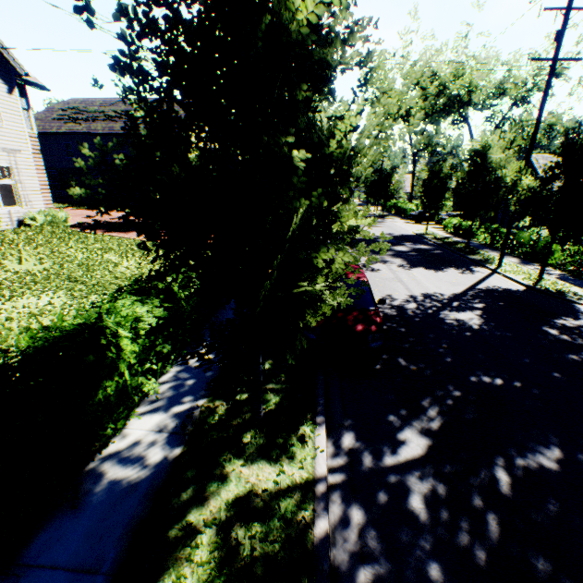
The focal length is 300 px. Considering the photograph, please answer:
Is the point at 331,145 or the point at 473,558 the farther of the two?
the point at 473,558

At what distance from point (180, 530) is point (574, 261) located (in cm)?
1985

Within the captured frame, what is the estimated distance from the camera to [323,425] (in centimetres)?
482

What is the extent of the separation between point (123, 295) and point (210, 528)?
4066 millimetres

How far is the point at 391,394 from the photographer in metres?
5.79

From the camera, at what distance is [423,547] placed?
3.32 m

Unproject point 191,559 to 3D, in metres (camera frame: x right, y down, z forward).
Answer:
(-1.02, 2.73, 3.02)

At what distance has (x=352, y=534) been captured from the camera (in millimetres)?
3424

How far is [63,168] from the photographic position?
32.3 m

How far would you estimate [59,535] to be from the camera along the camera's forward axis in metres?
3.22

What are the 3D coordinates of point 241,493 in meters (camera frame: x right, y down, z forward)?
(-0.63, 2.54, 3.71)

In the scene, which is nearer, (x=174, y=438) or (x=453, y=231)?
(x=174, y=438)

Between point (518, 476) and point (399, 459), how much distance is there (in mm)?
1616

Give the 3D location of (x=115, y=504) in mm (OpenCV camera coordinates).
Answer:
(-2105, 2558, 3539)

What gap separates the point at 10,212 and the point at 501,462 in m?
19.7

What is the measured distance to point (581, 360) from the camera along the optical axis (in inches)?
281

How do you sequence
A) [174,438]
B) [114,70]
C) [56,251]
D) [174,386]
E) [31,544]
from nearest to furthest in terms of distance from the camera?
[114,70], [31,544], [174,438], [174,386], [56,251]

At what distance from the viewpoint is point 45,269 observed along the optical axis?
10.2 m

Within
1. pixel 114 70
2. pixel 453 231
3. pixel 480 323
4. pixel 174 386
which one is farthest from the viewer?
pixel 453 231

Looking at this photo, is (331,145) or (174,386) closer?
(331,145)

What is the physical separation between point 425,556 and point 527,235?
66.0 feet

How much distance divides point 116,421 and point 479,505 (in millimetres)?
5081

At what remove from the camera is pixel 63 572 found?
9.57 feet
